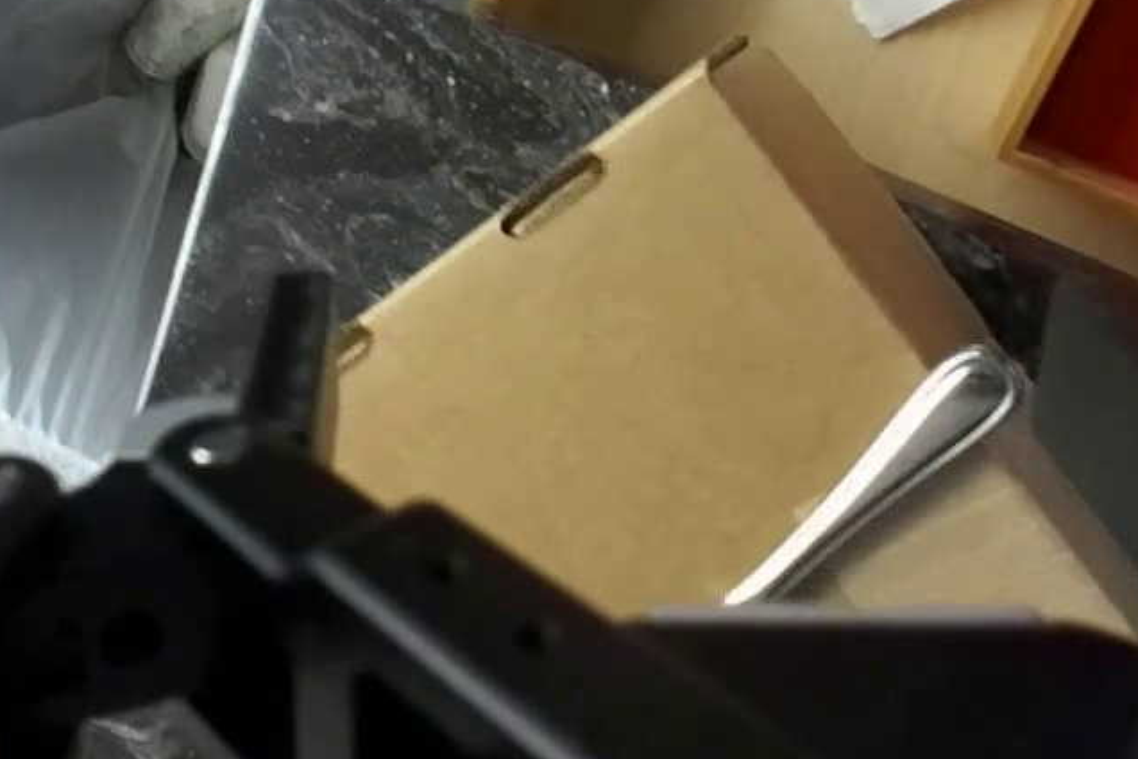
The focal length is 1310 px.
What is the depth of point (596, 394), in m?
0.39
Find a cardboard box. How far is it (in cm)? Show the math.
Pixel: (643, 364)
Edges: (515, 203), (777, 541)
Span in the image = sqrt((777 - 515)^2 + (541 - 203)^2) = 428 px
Real span: about 12.3 cm
Distance = focal length * real span / span in the image = 1310 * 12.3 / 428 = 37.6 cm
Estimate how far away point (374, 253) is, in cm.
50.2
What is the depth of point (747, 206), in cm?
36.1
